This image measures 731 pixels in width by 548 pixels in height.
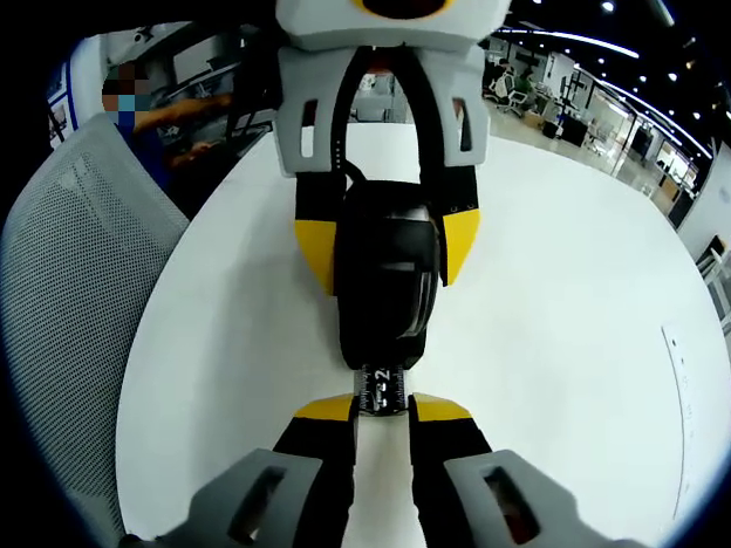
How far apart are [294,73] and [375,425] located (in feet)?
0.594

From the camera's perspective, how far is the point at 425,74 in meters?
0.079

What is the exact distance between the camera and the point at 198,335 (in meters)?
0.152

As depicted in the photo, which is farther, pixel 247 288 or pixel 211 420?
pixel 247 288

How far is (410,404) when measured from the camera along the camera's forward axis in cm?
9.6

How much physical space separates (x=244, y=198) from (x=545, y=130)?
174.83 inches

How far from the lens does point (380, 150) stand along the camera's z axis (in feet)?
1.050

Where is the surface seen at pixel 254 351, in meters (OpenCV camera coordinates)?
(-0.073, 0.051, 0.146)

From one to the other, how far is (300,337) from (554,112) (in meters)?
4.775

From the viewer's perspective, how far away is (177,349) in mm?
144

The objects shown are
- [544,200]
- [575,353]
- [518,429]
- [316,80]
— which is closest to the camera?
[316,80]

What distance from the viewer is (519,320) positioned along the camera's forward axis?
0.155 meters

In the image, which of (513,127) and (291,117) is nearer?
(291,117)

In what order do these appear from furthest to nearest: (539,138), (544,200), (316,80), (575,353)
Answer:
1. (539,138)
2. (544,200)
3. (575,353)
4. (316,80)

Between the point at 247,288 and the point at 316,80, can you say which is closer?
the point at 316,80

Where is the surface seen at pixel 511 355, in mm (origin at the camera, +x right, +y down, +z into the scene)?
(97, 54, 139)

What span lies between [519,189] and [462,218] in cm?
23.6

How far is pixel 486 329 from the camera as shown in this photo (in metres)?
0.153

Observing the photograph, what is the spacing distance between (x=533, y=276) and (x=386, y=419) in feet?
0.547

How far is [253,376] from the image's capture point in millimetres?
136

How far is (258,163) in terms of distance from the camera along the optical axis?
0.317 m

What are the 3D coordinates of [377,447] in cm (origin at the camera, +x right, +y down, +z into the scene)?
(0.6, 9.4, 11.0)

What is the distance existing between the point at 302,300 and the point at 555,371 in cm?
19.0
